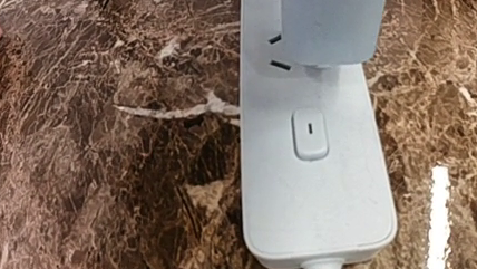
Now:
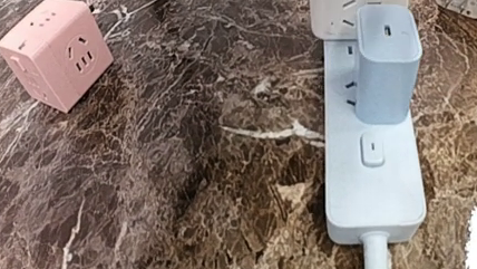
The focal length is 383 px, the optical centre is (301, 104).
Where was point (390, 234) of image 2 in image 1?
[345, 259]
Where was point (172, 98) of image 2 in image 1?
[61, 74]
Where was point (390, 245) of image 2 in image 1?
[348, 266]
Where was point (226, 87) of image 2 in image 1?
[125, 53]
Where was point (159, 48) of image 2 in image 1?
[54, 12]
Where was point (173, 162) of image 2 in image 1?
[58, 159]
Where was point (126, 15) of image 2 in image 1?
out of view
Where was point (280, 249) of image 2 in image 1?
out of view
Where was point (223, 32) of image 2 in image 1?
out of view
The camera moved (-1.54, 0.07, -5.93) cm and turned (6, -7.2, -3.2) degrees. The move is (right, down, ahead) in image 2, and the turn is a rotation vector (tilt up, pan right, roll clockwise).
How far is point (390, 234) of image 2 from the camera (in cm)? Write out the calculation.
Same point in image 1: (345, 259)
Lens distortion: too large to triangulate
Estimated depth ≈ 15.7 cm
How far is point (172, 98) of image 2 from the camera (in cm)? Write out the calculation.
Same point in image 1: (61, 74)
Lens distortion: too large to triangulate
Estimated depth ≈ 24.7 cm
